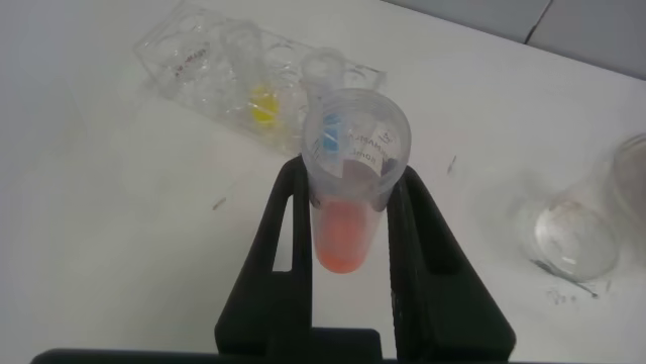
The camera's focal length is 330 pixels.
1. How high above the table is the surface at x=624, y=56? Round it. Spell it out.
two centimetres
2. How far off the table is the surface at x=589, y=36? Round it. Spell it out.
three centimetres
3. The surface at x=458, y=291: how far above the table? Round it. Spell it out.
twenty-one centimetres
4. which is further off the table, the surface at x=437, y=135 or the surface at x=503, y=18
the surface at x=503, y=18
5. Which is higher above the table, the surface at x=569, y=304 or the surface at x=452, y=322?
the surface at x=452, y=322
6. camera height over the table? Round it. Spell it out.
twenty-nine centimetres
